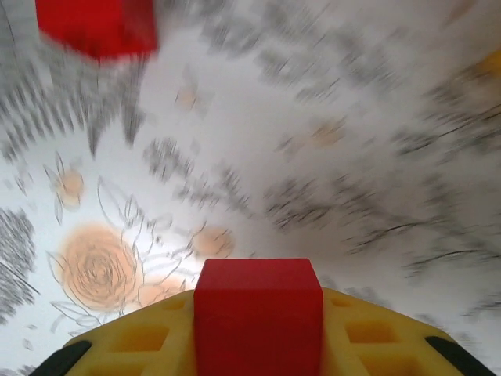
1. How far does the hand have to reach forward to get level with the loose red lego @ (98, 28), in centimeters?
Approx. 5 centimeters.
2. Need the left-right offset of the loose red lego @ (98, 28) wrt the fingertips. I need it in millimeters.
Left by 55 millimeters.
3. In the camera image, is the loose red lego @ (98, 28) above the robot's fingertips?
Yes.
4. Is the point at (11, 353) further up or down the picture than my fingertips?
Down.
